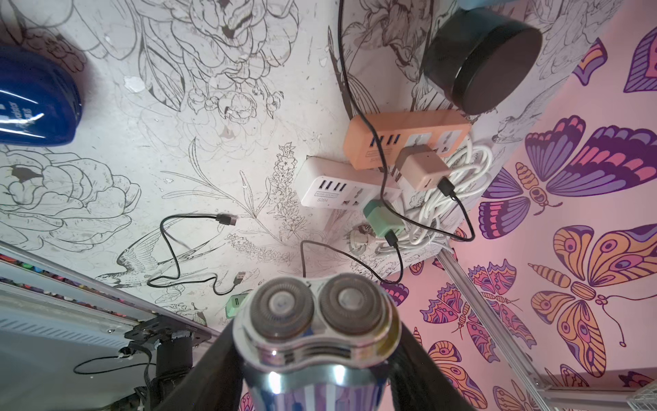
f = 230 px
Which has more distance from the camera: point <48, 41> or point <422, 296>? -> point <422, 296>
Which is the closer of the two, point <546, 364> or point <114, 197>? -> point <114, 197>
How far away from the viewer does point <172, 280> sit in inches? Number only. -> 13.9
Guess how far point <502, 311> is from the lens. Use inches. Number only. -> 26.1
How far do you reckon point <422, 296> is from point <546, 364> in inches? Number only. -> 12.2
